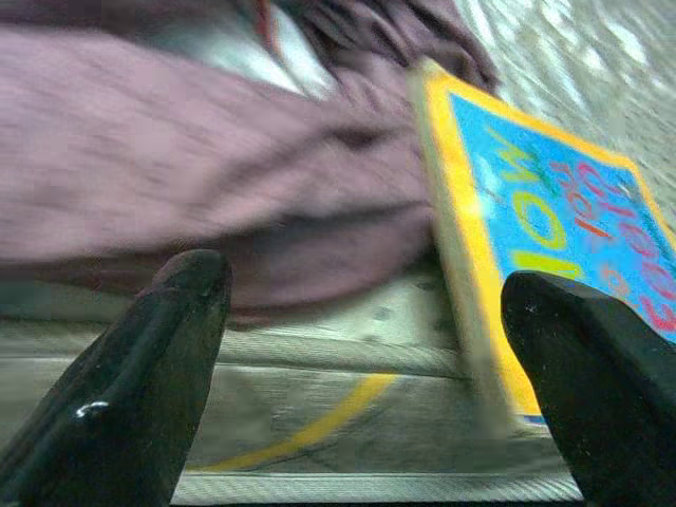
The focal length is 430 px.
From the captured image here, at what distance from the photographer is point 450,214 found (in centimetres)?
16.5

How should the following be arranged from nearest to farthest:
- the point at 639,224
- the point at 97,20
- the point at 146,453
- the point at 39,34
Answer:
the point at 146,453
the point at 39,34
the point at 97,20
the point at 639,224

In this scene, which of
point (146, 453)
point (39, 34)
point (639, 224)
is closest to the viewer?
point (146, 453)

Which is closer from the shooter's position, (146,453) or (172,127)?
(146,453)

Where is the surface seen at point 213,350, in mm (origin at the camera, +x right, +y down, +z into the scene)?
(-27, 20, 90)

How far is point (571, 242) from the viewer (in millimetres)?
200

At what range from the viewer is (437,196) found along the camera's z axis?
0.171 m

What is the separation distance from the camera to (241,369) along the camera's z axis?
0.479ft

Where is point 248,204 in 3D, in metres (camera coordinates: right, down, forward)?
(-0.026, -0.013, 0.117)

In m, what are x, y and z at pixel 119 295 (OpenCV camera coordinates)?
(-0.062, 0.012, 0.118)

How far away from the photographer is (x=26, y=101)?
99 millimetres

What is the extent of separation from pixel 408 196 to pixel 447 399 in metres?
0.082

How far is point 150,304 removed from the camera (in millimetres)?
71

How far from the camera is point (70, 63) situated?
0.107m

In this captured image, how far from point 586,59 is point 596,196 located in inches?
10.56

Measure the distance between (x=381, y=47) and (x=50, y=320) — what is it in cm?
17.6

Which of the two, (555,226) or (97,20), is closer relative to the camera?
(97,20)

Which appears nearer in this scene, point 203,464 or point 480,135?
point 203,464

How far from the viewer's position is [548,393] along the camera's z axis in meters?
0.084

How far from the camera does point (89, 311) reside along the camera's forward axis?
0.405ft

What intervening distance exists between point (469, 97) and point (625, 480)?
19.0 centimetres

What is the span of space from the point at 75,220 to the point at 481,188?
14.8 cm
